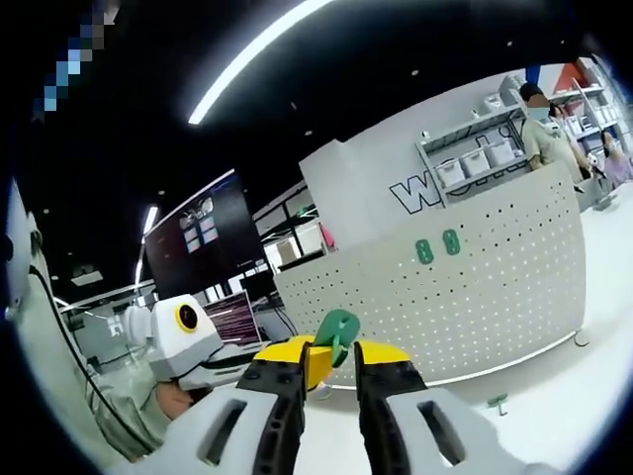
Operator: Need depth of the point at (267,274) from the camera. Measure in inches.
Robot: 118.4
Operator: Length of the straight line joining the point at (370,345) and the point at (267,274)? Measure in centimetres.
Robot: 308.1
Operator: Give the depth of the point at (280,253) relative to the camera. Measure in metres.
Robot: 4.513
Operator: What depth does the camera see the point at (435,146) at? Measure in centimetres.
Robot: 210.7
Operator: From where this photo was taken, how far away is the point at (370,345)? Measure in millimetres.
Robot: 99
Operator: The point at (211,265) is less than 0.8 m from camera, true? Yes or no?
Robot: yes
